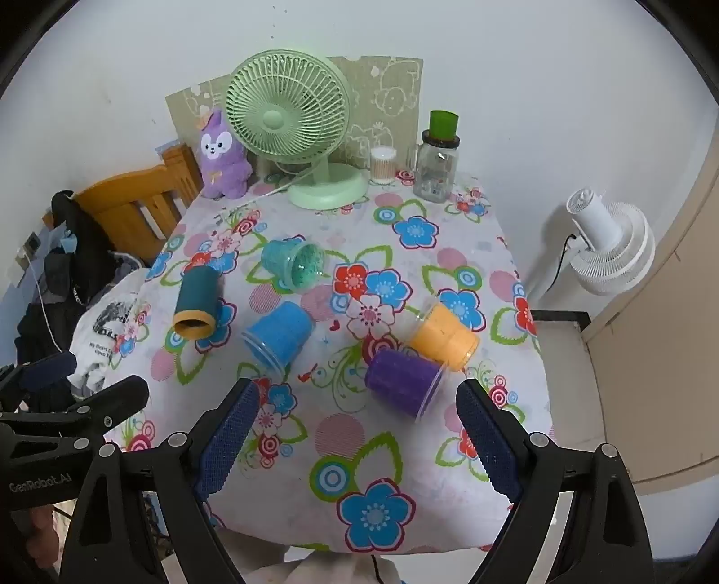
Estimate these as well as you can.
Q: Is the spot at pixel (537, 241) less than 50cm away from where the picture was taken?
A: No
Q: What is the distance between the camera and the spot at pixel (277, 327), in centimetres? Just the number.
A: 31.6
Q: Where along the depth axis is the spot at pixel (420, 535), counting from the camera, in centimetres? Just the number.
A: 22.7
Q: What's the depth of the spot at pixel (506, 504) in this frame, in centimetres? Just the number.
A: 23.5
